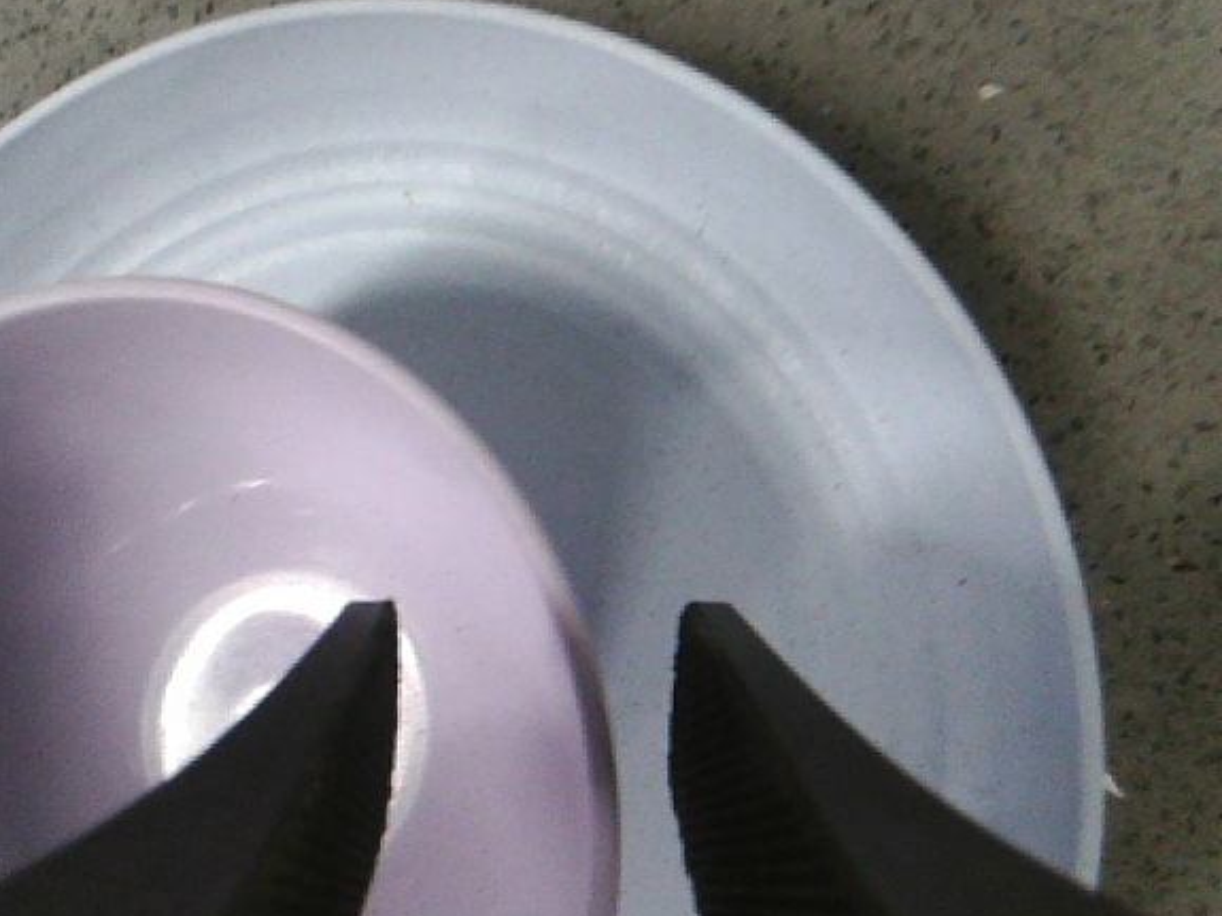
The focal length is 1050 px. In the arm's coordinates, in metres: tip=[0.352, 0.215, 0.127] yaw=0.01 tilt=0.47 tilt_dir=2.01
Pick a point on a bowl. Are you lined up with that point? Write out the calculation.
Bowl: pixel (132, 483)
Spot straight below the gripper: (544, 678)
Gap right in the picture ≈ -0.070 m
Gap up in the picture ≈ 0.021 m
Picture right, in the arm's axes = (cos(yaw), sin(yaw)) = (cos(0.01), sin(0.01)) = (1.000, 0.010)
Picture up, in the arm's axes = (-sin(yaw), cos(yaw)) = (-0.010, 1.000)
Move = gap right × picture right + gap up × picture up = -0.070 × (1.000, 0.010) + 0.021 × (-0.010, 1.000) = (-0.070, 0.020) m
Goal = tip + move = (0.352, 0.215) + (-0.070, 0.020) = (0.282, 0.235) m
Distance to move = √((-0.070)² + 0.020²) = 0.073 m
Lined up (within 0.02 m)? 0.073 ≥ 0.02, so no
